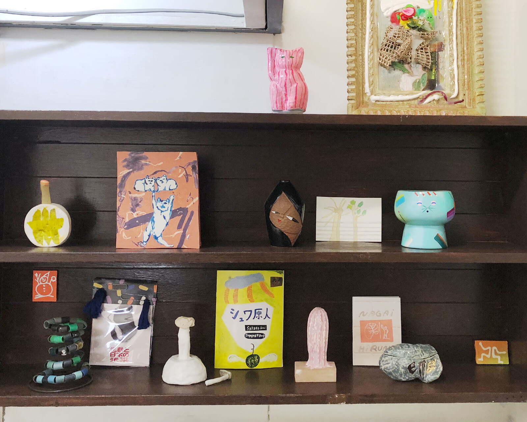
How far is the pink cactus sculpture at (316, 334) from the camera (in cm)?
119.4
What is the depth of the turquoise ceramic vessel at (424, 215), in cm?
118.7
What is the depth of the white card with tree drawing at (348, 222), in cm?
132.5
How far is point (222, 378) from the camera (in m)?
1.18
